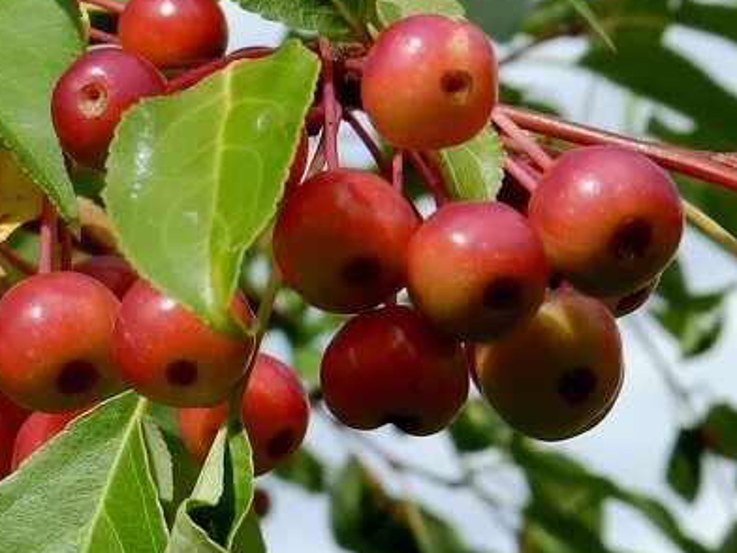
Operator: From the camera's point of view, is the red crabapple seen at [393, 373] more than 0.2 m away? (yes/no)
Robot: yes
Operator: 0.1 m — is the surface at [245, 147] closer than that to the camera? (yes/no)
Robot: no
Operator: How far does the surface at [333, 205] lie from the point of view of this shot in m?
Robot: 0.270 m
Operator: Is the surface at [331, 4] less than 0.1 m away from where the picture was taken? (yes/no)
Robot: no
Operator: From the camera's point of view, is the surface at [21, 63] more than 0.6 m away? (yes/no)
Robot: no
